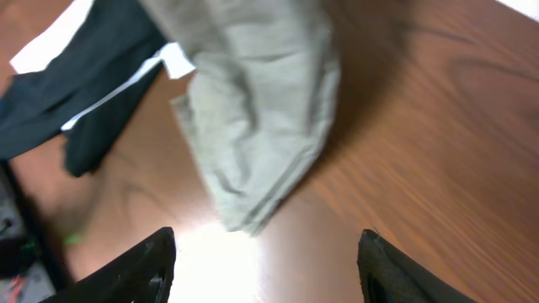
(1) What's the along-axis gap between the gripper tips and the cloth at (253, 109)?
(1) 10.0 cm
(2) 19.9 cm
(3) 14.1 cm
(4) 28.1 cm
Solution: 4
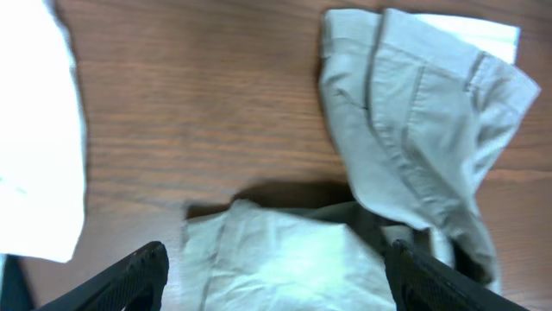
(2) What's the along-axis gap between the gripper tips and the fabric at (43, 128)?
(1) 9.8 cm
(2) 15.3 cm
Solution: 2
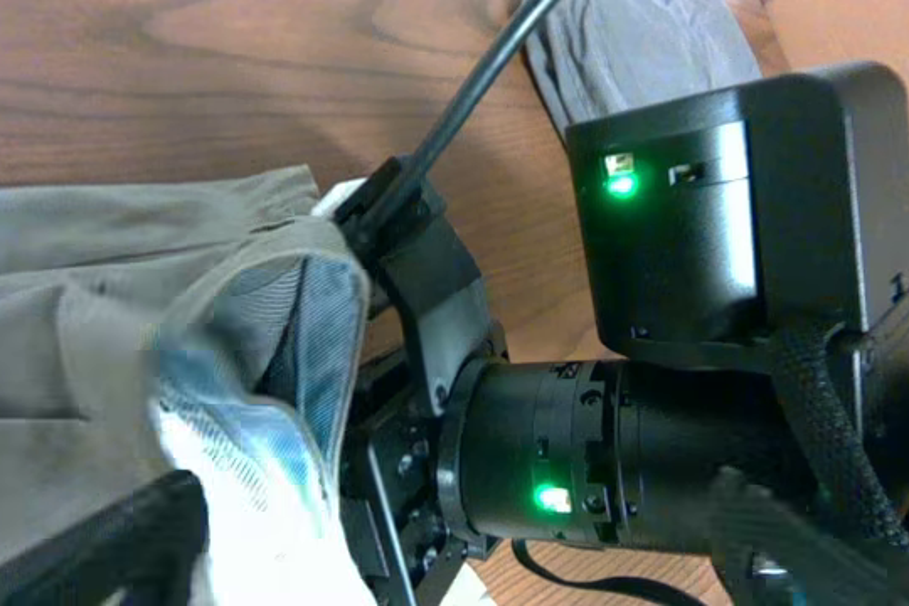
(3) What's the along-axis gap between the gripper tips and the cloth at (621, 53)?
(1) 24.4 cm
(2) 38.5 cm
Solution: 2
